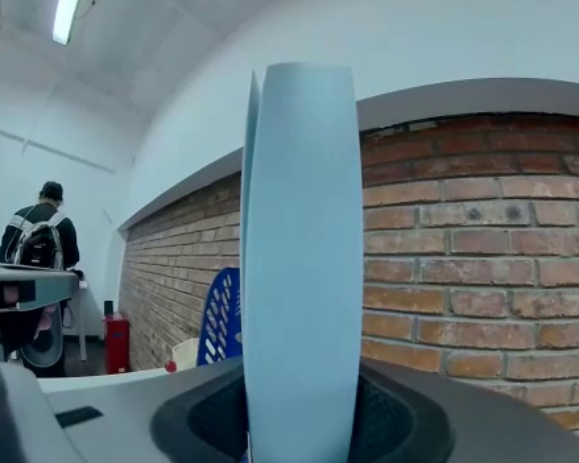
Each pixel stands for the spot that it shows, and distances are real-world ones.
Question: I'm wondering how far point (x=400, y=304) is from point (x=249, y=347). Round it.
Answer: 0.38 metres

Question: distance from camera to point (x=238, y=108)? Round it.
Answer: 0.70 metres

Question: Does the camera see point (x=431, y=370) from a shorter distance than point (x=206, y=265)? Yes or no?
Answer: yes

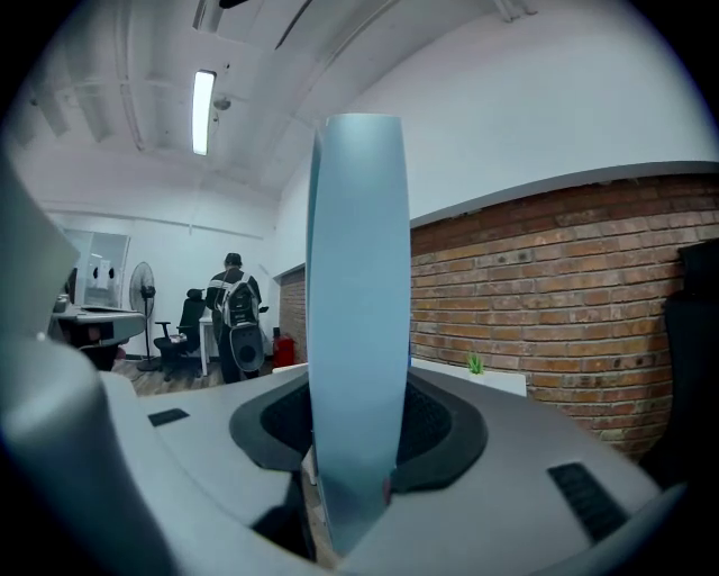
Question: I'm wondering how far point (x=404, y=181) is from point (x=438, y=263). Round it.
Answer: 0.79 metres

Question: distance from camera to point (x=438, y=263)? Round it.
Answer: 0.78 metres

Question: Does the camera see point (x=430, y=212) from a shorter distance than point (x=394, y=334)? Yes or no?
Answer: no

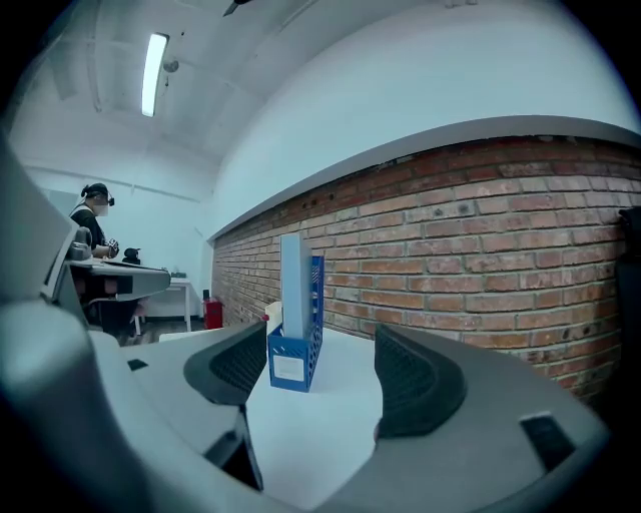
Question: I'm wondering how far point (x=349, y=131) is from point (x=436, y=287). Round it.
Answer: 0.66 metres

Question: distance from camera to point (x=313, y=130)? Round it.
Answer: 0.66 metres

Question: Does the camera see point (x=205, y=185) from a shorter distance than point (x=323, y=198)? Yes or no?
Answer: no

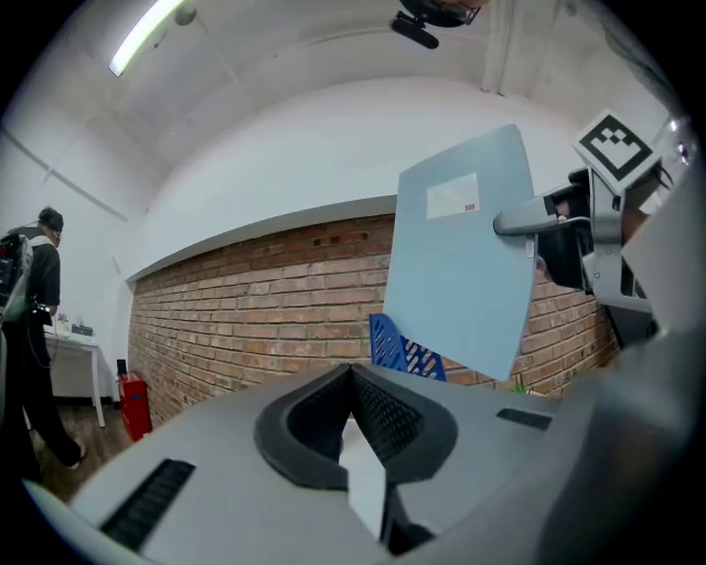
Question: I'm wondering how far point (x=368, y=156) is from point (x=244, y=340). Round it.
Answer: 0.89 metres

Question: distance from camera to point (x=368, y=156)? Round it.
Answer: 0.56 metres

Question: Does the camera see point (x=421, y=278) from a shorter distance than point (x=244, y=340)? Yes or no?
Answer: yes

